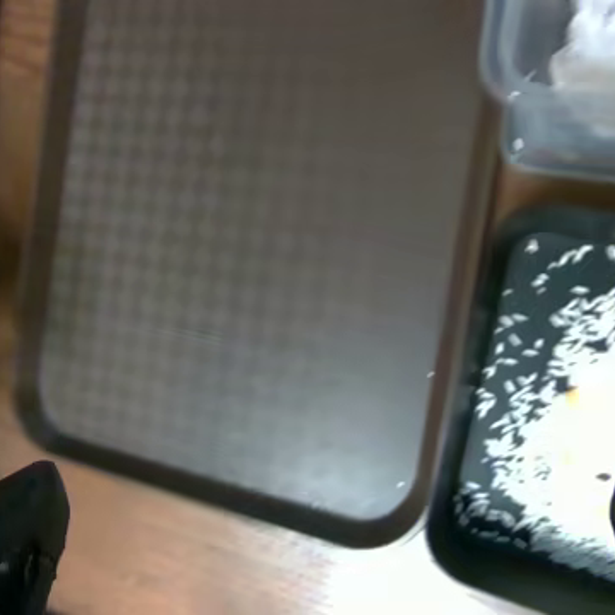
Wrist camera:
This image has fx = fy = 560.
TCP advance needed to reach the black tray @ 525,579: 127 mm
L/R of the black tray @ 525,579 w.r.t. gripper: right
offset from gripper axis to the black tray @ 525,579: 100 mm right and 174 mm down
